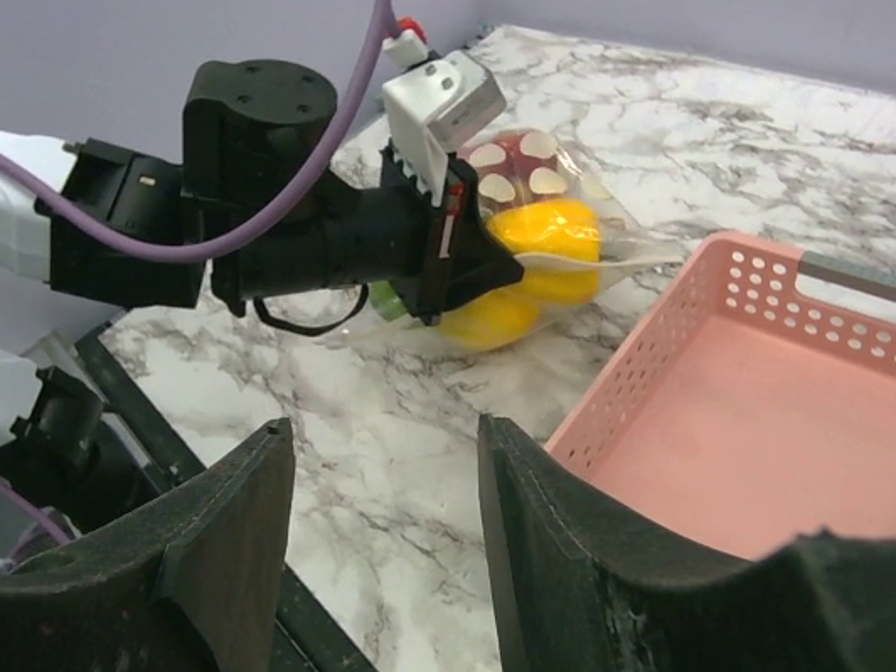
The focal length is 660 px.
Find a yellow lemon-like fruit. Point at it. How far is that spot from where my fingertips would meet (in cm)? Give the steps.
Where the fingertips would meet: pixel (388, 435), depth ≈ 14.9 cm
Yellow lemon-like fruit: pixel (501, 317), depth ≈ 49.5 cm
Ahead = object depth - fingertip depth = 49.5 - 14.9 = 34.6 cm
Right of the fingertips ≈ 7.1 cm
Down from the fingertips ≈ -4.3 cm
Total distance = √(ahead² + right² + down²) = √(34.6² + 7.1² + (-4.3)²) = 35.6 cm
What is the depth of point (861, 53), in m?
0.644
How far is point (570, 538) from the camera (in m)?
0.079
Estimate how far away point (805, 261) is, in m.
0.446
